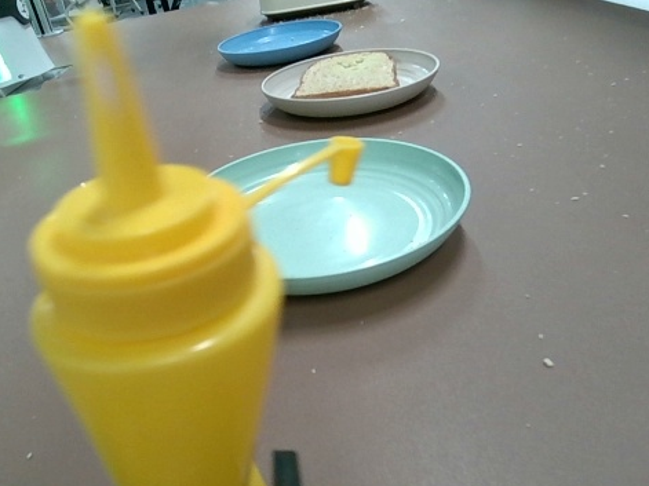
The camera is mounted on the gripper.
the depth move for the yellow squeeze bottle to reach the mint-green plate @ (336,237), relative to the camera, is farther
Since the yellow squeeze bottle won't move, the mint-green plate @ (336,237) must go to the left in the image to meet it.
